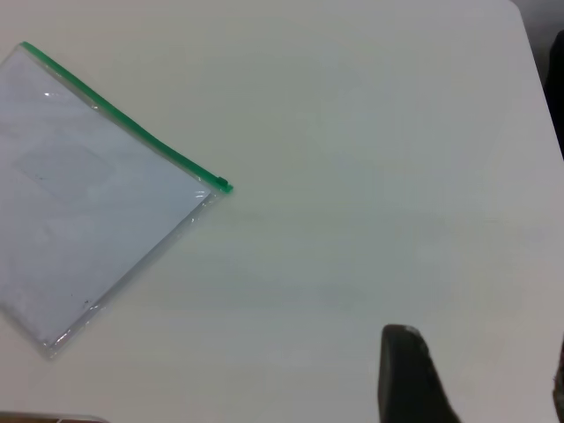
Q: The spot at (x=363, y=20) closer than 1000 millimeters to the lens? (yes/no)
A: Yes
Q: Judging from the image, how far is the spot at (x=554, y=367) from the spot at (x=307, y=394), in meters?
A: About 0.22 meters
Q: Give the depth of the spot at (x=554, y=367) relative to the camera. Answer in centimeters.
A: About 47 centimeters
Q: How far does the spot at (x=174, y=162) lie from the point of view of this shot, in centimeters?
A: About 59 centimeters
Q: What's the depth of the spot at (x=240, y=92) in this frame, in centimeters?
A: About 64 centimeters
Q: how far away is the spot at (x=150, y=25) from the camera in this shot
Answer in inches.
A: About 28 inches
